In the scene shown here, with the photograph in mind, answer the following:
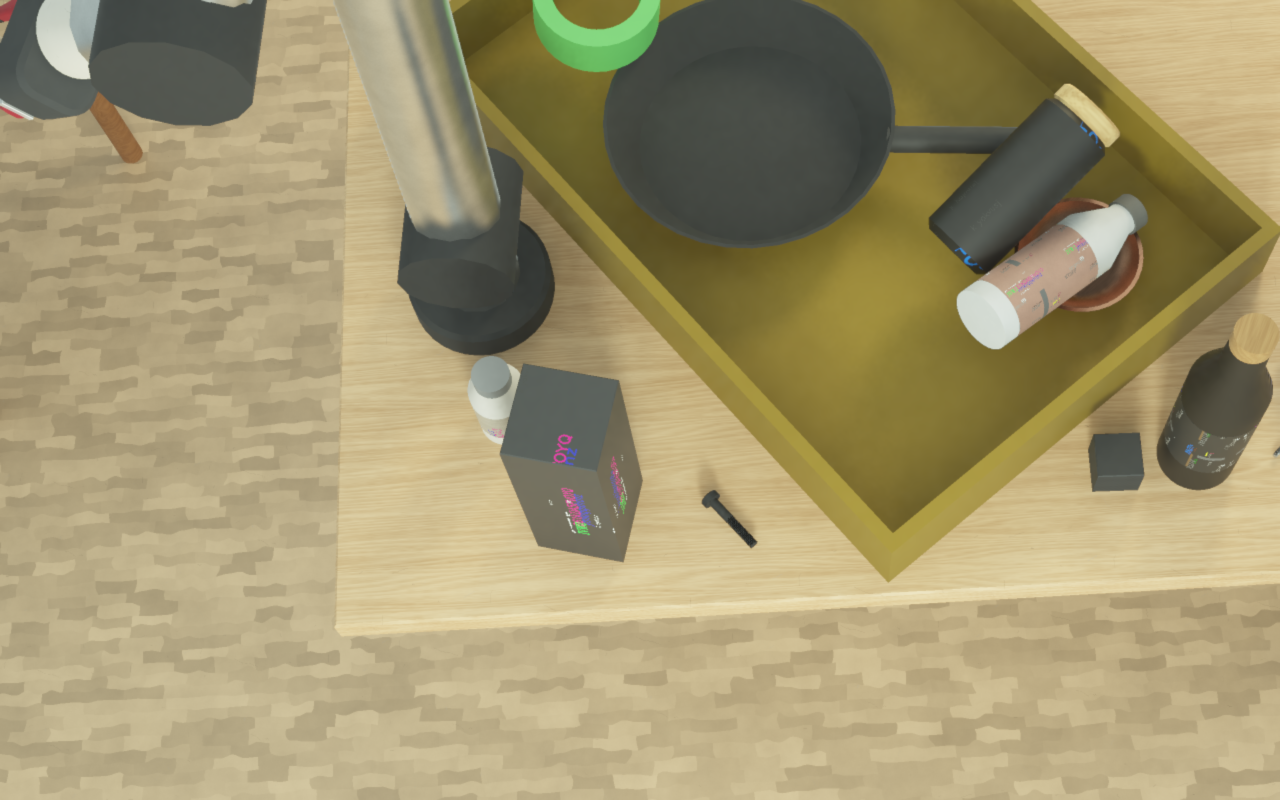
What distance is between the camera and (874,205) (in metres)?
1.643

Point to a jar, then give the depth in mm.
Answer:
[1023,179], 1518 mm

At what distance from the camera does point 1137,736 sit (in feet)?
7.153

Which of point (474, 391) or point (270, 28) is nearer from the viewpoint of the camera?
point (474, 391)

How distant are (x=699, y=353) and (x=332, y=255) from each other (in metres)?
1.042

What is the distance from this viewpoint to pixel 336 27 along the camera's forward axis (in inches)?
102.80

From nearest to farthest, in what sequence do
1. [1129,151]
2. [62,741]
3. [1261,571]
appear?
[1261,571] → [1129,151] → [62,741]

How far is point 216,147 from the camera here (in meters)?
2.557

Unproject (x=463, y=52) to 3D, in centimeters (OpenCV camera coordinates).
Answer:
(-15.2, -30.0, 171.7)

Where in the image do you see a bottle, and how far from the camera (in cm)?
(493,395), 151.5 cm

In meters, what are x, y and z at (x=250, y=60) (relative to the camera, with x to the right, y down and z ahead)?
(-0.215, -0.187, 1.098)

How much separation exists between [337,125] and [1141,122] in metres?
1.262

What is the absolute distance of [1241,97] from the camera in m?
1.656

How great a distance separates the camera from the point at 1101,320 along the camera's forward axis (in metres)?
1.588

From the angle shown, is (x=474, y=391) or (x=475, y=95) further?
(x=475, y=95)

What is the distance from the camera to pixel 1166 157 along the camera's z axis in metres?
1.580

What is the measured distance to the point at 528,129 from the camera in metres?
1.697

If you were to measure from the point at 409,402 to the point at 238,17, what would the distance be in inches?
22.31

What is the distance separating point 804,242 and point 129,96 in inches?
26.43
